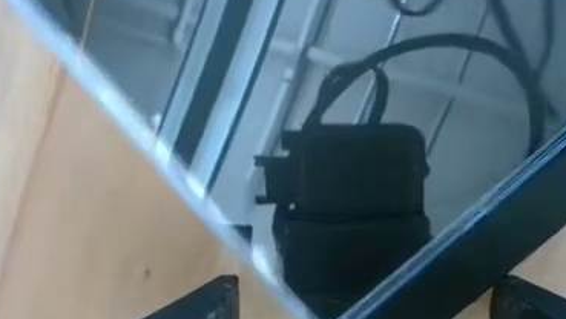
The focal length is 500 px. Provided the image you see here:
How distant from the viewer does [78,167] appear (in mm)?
118

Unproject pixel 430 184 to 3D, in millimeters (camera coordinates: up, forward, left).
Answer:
(-6, 108, -32)

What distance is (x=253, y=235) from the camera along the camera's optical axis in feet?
0.367

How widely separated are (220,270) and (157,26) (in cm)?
5.7

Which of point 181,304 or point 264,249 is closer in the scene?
point 181,304

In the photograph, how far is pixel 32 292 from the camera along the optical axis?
11.8 centimetres

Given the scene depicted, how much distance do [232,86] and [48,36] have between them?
4.4 centimetres

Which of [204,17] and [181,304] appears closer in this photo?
[181,304]

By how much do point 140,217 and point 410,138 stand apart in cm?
6.4

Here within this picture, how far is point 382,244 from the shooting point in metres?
0.108

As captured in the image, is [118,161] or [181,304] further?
[118,161]

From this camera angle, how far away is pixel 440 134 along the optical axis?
0.108 m

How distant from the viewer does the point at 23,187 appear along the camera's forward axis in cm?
11.9

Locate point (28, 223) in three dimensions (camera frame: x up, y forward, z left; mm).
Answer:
(-15, 118, 60)

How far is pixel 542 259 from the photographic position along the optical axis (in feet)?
0.348

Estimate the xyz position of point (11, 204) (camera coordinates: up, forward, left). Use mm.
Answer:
(-11, 119, 64)

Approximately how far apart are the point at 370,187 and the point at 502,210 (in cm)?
2.8

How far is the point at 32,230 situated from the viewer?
11.8cm

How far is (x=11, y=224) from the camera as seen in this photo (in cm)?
11.9

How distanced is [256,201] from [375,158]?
0.092ft

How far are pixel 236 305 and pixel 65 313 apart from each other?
4.3cm
